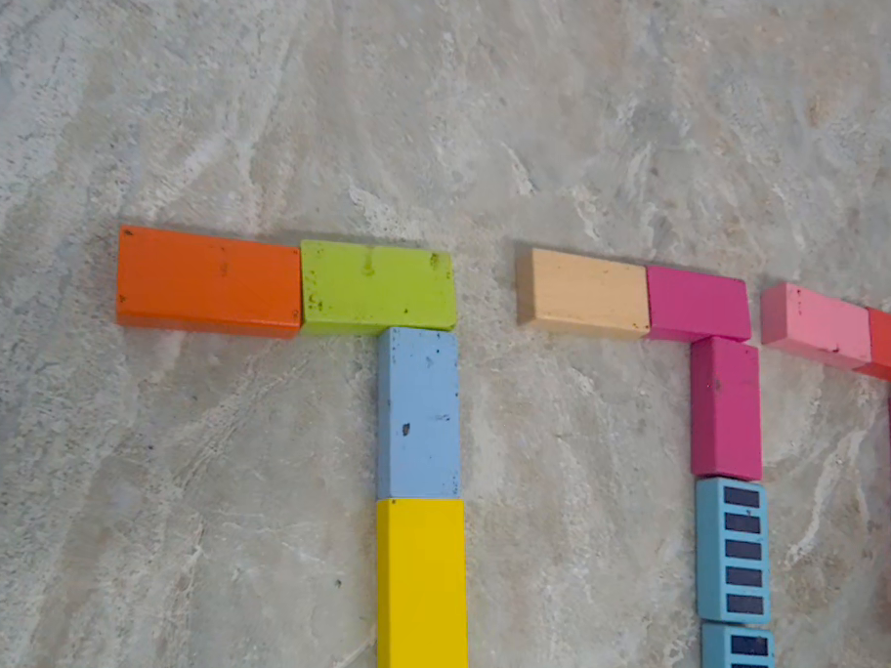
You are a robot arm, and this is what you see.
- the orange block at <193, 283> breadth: 3.1cm.
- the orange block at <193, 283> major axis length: 6.1cm.
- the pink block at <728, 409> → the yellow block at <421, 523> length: 16.0cm.
